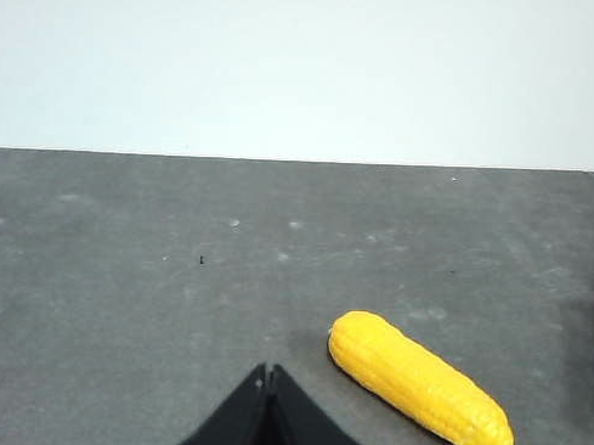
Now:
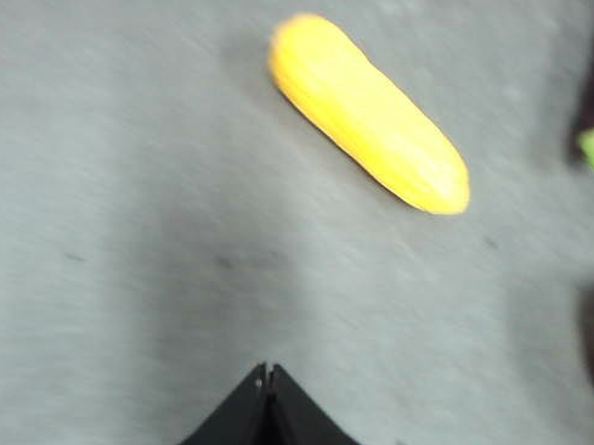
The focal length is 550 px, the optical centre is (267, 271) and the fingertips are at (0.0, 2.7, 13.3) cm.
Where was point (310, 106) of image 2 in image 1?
[362, 371]
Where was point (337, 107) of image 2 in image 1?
[385, 367]
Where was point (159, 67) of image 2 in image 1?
[240, 351]
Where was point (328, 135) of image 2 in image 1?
[381, 396]
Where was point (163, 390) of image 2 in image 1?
out of view
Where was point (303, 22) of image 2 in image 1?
[352, 312]
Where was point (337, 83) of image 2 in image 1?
[383, 349]
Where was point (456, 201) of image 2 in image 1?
[502, 440]
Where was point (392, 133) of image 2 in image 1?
[434, 383]
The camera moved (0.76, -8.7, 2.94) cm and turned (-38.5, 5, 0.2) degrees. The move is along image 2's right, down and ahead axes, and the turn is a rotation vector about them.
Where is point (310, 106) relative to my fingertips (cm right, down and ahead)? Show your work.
Same point in image 1: (362, 371)
Lens distortion: small
Corrected for the turn = (362, 371) rotated by (38.5, -5, -0.2) degrees = (319, -23)
Shift in y = -23 - 106 = -129 px
Pixels from centre = -23 - 271 = -294 px
Depth = (focal length × move down - pixels from centre × move ahead) / shift = (550 × (-8.7) - (-294) × 2.94) / (-129) = (-4785 - (-864.36)) / (-129) = -3920.64 / (-129) = 30.4 cm
Right of the camera = (x - centre x) × depth / focal length = (310 - 267) × 30.4 / 550 = 2.4 cm
Down from the camera = (y - centre y) × depth / focal length = (106 - 271) × 30.4 / 550 = -9.1 cm
Offset = (right, down, depth) - fingertips = (2.4, -9.1, 30.4) - (0.0, 2.7, 13.3) = (2.4, -11.8, 17.1) cm
Would the fingertips close on that exact spot? no
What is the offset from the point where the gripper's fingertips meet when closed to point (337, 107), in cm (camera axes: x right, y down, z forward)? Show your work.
Same point in image 1: (385, 367)
Lens distortion: small
Corrected for the turn = (385, 367) rotated by (38.5, -5, -0.2) degrees = (345, -28)
Shift in y = -28 - 107 = -135 px
Pixels from centre = -28 - 271 = -299 px
Depth = (focal length × move down - pixels from centre × move ahead) / shift = (550 × (-8.7) - (-299) × 2.94) / (-135) = (-4785 - (-879.06)) / (-135) = -3905.94 / (-135) = 28.9 cm
Right of the camera = (x - centre x) × depth / focal length = (337 - 267) × 28.9 / 550 = 3.7 cm
Down from the camera = (y - centre y) × depth / focal length = (107 - 271) × 28.9 / 550 = -8.6 cm
Offset = (right, down, depth) - fingertips = (3.7, -8.6, 28.9) - (0.0, 2.7, 13.3) = (3.7, -11.3, 15.6) cm
Would the fingertips close on that exact spot? no
